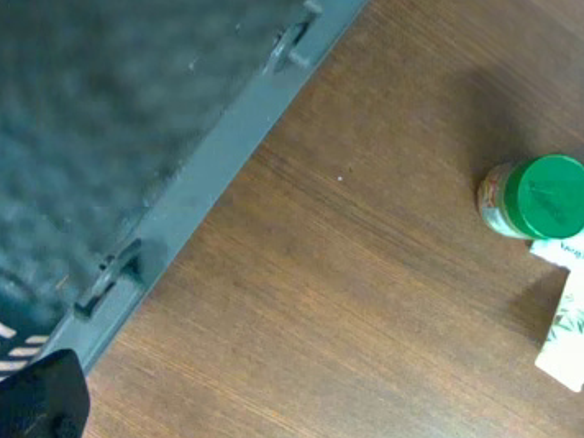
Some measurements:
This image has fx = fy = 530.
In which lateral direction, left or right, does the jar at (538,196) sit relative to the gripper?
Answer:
right
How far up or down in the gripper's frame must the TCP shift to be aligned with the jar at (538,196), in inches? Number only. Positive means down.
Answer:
4.4
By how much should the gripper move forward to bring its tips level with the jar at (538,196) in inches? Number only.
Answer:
11.5
